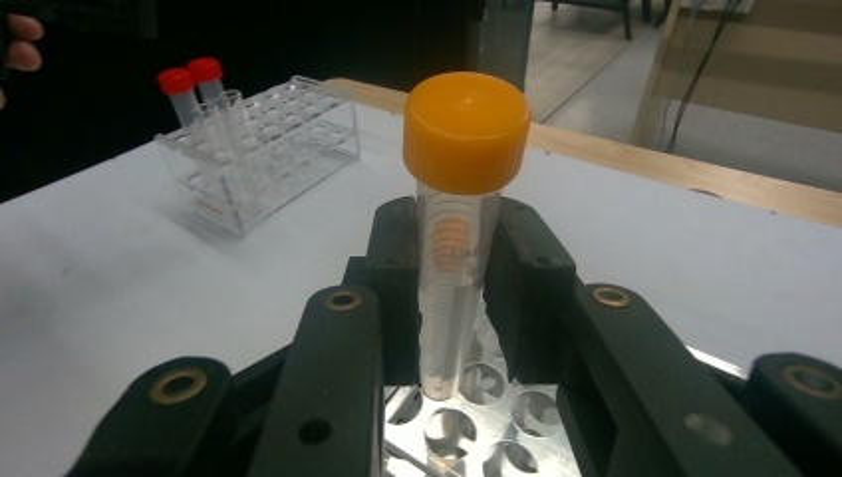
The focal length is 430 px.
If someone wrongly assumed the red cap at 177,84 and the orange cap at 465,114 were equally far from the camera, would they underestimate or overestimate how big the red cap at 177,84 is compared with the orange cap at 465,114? underestimate
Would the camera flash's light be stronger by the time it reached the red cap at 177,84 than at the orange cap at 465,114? no
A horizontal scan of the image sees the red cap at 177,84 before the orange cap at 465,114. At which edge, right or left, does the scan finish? right
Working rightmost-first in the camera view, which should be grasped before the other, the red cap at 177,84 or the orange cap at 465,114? the orange cap
